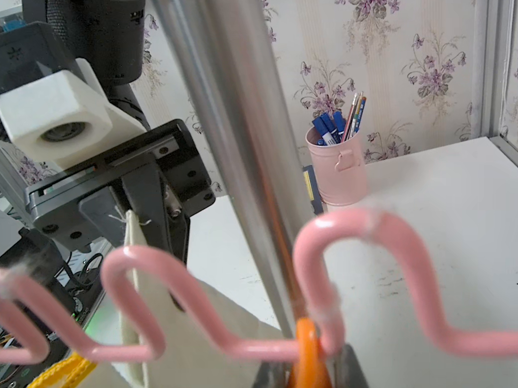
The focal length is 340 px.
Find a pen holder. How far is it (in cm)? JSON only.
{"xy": [337, 160], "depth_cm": 53.7}
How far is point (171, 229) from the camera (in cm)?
21.3
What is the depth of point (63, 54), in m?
0.15
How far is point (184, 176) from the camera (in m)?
0.24
